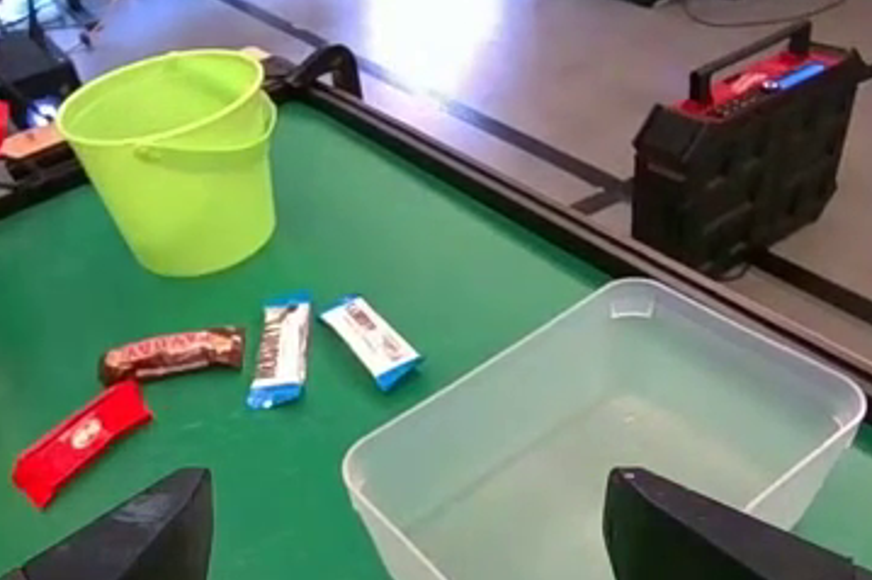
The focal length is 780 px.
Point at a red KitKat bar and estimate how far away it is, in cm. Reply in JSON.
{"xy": [69, 450], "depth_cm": 39.6}
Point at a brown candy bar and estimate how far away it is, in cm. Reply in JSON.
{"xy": [188, 353], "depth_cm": 42.4}
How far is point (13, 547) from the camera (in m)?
0.37
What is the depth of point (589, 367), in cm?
38.1
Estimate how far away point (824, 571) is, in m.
0.07
